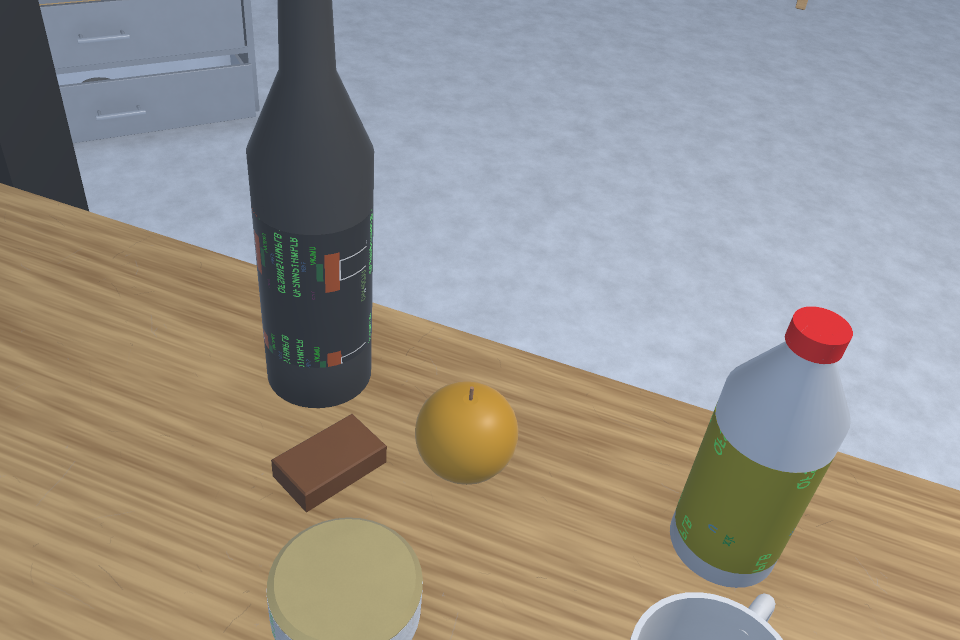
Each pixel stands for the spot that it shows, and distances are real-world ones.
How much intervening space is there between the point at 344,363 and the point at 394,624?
0.20 metres

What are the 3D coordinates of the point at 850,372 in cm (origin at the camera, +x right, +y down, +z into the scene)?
(71.7, 10.2, 165.9)

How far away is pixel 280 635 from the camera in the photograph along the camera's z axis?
45.4 cm

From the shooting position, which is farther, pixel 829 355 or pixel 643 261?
pixel 643 261

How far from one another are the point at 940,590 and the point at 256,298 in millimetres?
530

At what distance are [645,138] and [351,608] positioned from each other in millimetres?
2030

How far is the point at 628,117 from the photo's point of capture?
239.7 cm

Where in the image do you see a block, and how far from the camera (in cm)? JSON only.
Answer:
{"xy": [328, 462], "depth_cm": 55.0}

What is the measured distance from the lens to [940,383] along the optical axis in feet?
5.44

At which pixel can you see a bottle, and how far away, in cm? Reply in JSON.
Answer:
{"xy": [764, 453], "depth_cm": 45.4}

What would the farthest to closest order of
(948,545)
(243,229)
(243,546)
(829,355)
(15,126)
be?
(243,229)
(15,126)
(948,545)
(243,546)
(829,355)

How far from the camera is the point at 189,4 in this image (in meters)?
1.97

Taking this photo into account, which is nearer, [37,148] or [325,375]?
[325,375]

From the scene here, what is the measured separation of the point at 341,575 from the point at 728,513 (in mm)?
221

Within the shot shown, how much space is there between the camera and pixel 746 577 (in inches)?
20.57

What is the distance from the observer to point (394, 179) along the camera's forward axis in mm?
2037

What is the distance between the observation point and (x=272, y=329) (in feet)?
1.88

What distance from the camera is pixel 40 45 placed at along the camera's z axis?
1437 millimetres

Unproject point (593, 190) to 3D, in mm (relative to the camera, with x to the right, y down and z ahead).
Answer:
(276, -314, 2083)
